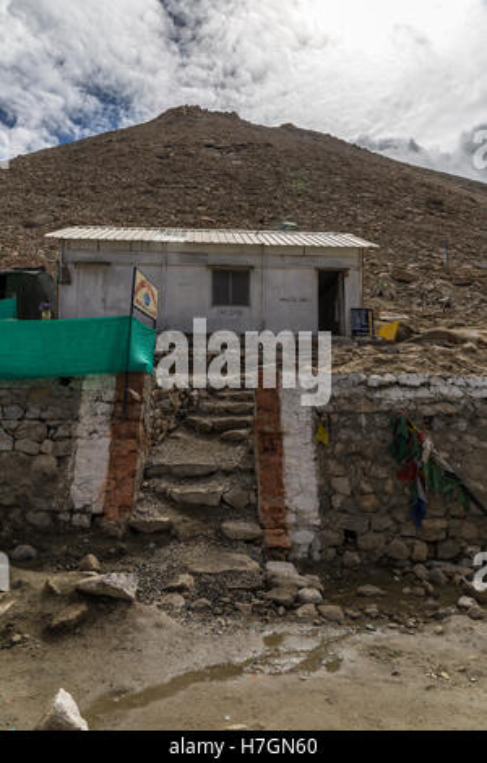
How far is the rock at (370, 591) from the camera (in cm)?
507.2
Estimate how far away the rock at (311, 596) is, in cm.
485.4
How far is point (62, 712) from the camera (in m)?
2.783
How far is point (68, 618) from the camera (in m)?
4.160
